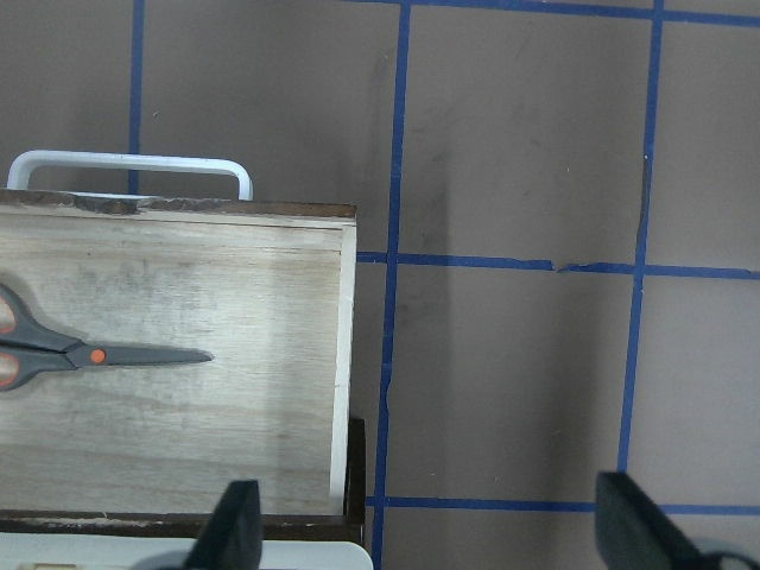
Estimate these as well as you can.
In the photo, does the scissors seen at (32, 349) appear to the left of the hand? Yes.
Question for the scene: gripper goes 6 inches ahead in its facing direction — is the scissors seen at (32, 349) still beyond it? Yes.
